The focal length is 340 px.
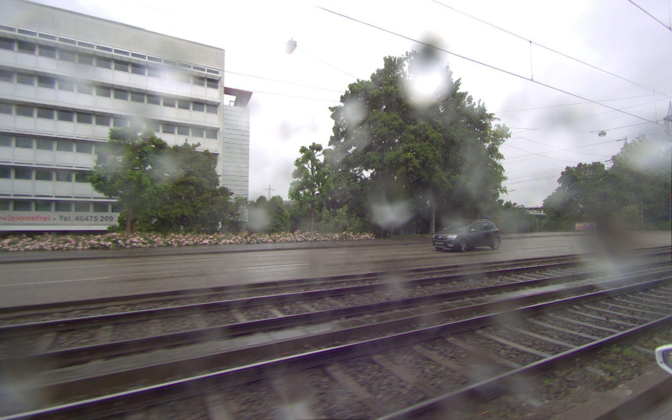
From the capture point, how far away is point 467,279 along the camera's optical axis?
949cm

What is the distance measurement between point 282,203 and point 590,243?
61865mm

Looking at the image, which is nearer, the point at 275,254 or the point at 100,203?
the point at 275,254

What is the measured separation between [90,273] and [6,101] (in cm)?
4381

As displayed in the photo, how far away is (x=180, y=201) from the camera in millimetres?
30099

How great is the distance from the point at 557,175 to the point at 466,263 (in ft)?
199

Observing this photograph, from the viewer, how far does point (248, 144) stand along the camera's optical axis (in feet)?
223

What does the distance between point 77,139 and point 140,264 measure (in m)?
39.9

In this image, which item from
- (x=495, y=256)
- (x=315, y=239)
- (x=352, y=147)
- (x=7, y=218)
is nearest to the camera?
(x=495, y=256)

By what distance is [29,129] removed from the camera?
127 feet

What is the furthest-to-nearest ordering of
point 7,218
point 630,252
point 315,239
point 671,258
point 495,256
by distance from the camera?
point 7,218, point 315,239, point 630,252, point 671,258, point 495,256

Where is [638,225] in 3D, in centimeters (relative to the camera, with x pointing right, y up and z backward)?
(4491, -184, -5166)

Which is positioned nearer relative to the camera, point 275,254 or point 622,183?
point 275,254

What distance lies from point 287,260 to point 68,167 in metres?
41.6

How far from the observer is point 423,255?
14.3 m

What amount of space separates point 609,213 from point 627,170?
26.4 feet

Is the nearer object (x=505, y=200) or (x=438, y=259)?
(x=438, y=259)

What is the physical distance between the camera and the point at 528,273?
10712 mm

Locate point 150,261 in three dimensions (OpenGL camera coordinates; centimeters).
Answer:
(-663, -167, -1212)

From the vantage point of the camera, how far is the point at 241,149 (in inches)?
2637

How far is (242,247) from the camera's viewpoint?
17.5m

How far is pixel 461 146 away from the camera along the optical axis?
28.8 m

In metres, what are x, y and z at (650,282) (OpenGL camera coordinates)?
(8.31, -1.79, -9.18)
